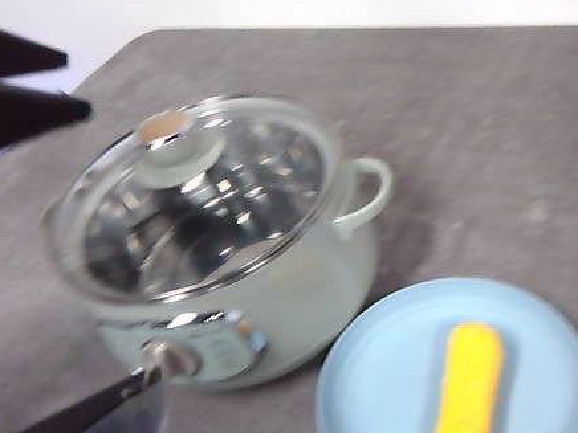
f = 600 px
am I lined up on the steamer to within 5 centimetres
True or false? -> false
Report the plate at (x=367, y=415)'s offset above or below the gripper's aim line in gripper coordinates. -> 20 centimetres down
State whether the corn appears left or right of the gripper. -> right
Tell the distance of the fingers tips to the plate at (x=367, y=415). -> approx. 33 centimetres
